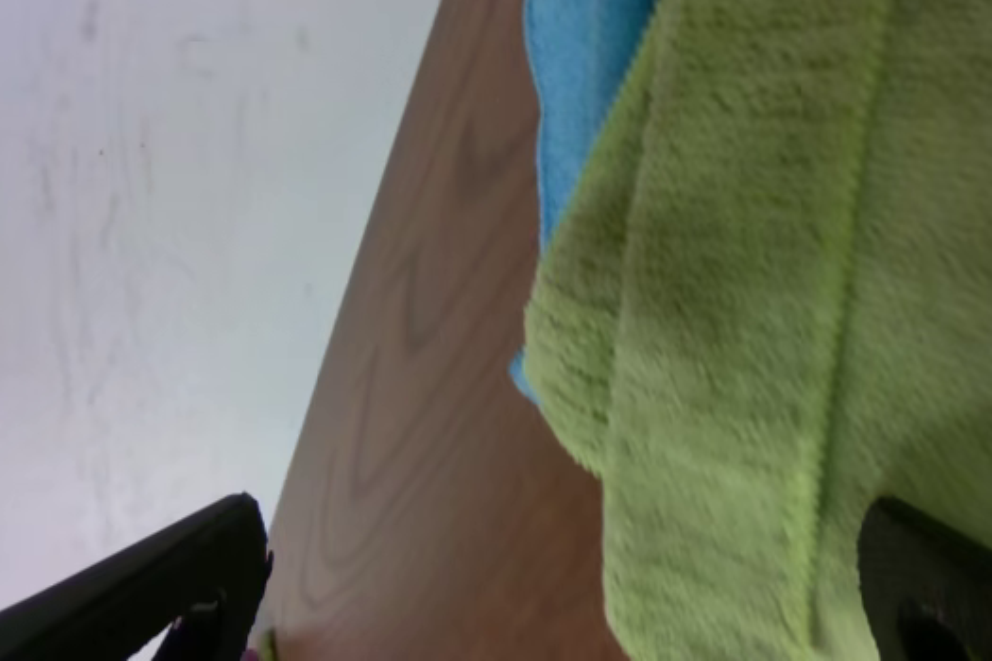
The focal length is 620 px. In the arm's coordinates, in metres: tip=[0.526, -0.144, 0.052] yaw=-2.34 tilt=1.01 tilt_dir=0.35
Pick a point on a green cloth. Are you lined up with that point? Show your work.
Green cloth: at (847, 310)
Going straight down, the gripper lands at: (707, 500)
Error right in the picture ≈ 0.024 m
Error up in the picture ≈ 0.036 m
Picture right, in the arm's axes = (cos(yaw), sin(yaw)) = (cos(-2.34), sin(-2.34)) = (-0.696, -0.718)
Picture up, in the arm's axes = (-sin(yaw), cos(yaw)) = (0.718, -0.696)
Move = error right × picture right + error up × picture up = 0.024 × (-0.696, -0.718) + 0.036 × (0.718, -0.696) = (0.009, -0.042) m
New position = tip + move = (0.526, -0.144) + (0.009, -0.042) = (0.535, -0.186) m
Length of the move = √(0.009² + (-0.042)²) = 0.043 m
Lined up (within 0.02 m)? 0.043 ≥ 0.02, so no
